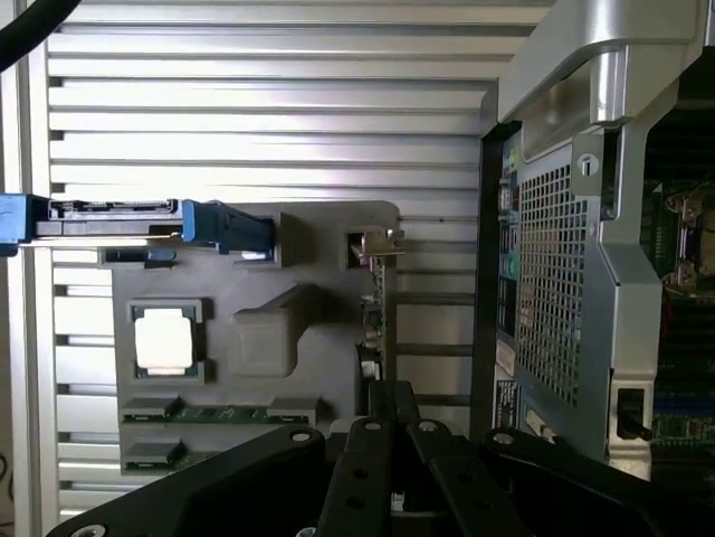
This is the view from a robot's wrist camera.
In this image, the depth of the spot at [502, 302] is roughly 12.1 in.
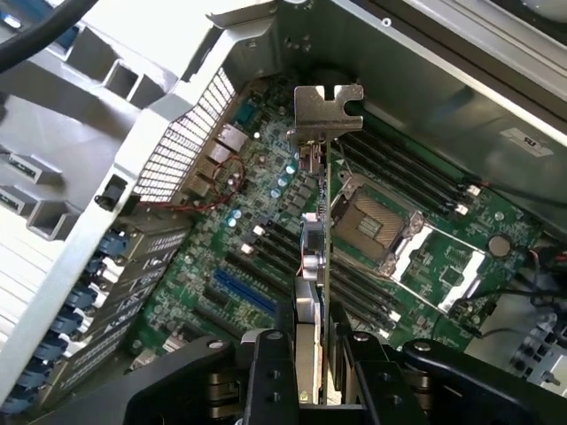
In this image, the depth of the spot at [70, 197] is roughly 14.1 in.
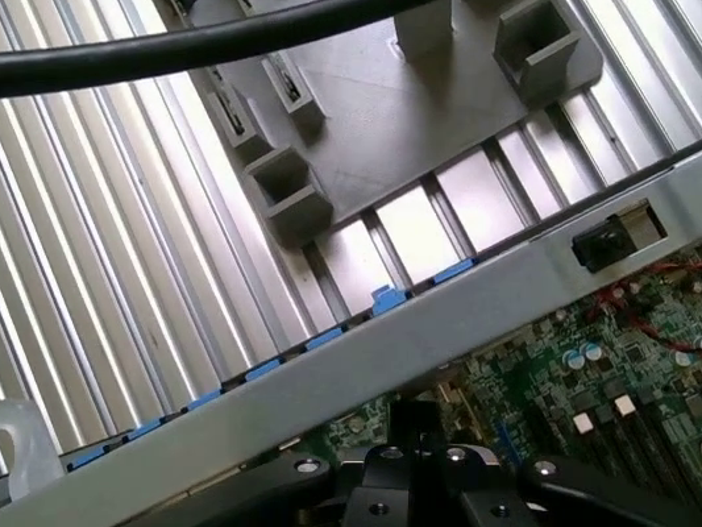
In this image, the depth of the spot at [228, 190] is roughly 12.7 in.
